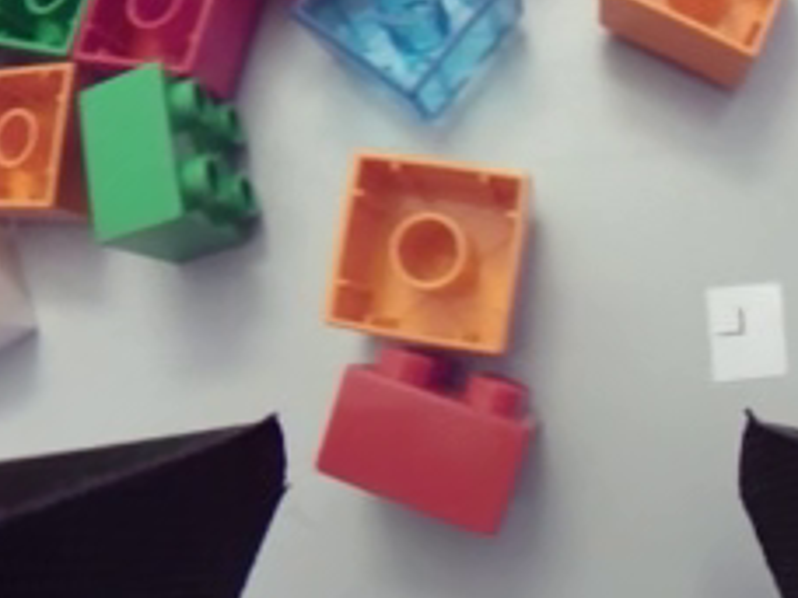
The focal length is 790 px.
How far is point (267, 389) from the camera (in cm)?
15.7
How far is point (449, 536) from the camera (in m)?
0.149
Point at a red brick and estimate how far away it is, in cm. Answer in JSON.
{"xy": [428, 435], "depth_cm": 12.2}
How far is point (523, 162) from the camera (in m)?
0.159
